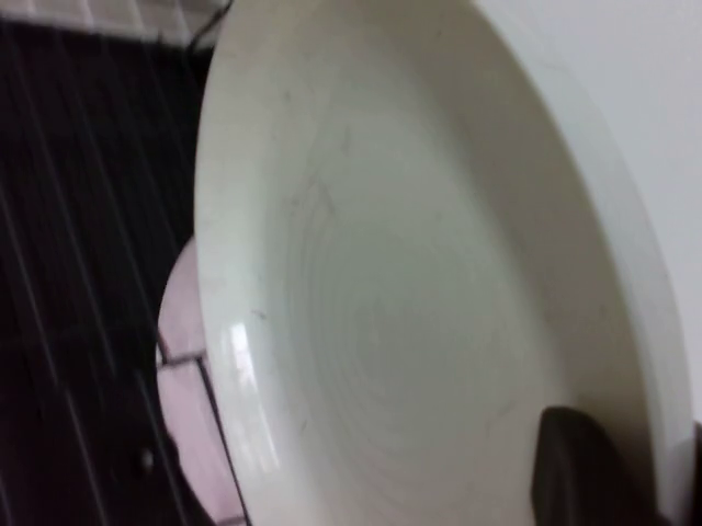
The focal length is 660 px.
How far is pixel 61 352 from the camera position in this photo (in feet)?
1.087

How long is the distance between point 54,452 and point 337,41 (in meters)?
0.248

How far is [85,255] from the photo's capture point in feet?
1.173

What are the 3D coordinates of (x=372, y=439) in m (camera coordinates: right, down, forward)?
(0.007, 0.049, 0.203)

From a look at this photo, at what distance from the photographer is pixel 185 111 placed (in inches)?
17.61

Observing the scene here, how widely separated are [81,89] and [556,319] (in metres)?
0.354

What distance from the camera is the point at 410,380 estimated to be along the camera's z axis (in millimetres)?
183

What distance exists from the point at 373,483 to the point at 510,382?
0.237ft

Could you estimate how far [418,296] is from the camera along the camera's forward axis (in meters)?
0.172

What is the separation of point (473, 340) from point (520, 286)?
0.076 ft

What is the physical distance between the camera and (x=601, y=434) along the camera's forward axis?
0.103 m

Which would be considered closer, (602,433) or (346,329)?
(602,433)

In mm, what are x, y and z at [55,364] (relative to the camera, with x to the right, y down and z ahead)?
(-143, 42, 328)

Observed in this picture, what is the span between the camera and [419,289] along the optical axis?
17.1 centimetres

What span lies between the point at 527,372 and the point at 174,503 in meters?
0.259

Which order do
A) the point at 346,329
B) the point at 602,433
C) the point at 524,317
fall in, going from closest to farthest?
1. the point at 602,433
2. the point at 524,317
3. the point at 346,329

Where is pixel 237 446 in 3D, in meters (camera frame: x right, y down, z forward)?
(-0.039, 0.059, 0.233)

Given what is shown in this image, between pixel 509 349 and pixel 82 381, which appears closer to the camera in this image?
pixel 509 349

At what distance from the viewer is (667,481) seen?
4.10 inches

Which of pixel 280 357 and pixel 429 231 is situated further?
pixel 280 357

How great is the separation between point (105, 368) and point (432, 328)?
0.230 meters

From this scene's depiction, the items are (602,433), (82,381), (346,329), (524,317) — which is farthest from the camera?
(82,381)

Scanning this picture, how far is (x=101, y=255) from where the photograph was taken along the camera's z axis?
36.5 cm
